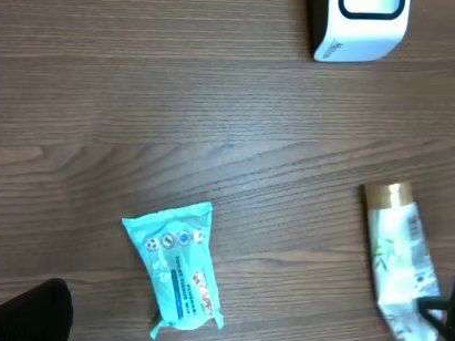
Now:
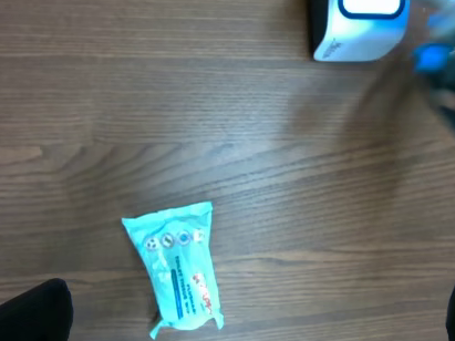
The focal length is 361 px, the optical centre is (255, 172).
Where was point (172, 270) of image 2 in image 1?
[172, 270]
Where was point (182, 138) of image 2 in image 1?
[182, 139]
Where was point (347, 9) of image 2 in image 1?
[347, 9]
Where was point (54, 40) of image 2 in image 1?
[55, 40]
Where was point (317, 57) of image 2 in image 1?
[317, 57]
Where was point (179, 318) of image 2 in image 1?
[180, 318]
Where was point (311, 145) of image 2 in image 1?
[311, 145]
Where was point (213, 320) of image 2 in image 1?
[213, 320]
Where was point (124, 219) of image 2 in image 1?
[124, 219]
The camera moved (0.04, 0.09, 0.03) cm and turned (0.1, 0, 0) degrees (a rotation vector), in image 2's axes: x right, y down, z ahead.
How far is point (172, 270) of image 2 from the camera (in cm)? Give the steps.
In image 1: (172, 270)
Lens distortion: small
With the camera's turn undone = (172, 270) rotated by (-0.1, 0, 0) degrees = (172, 271)
Disparity in y = 271 − 270 = 1 px, too small to triangulate
Estimated depth ≈ 34.2 cm
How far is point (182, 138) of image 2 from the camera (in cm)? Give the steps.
In image 1: (182, 139)
Lens distortion: small
With the camera's turn undone = (182, 139) rotated by (-0.1, 0, 0) degrees = (182, 140)
Disparity in y = 140 − 138 = 2 px, too small to triangulate
Estimated depth ≈ 37.6 cm
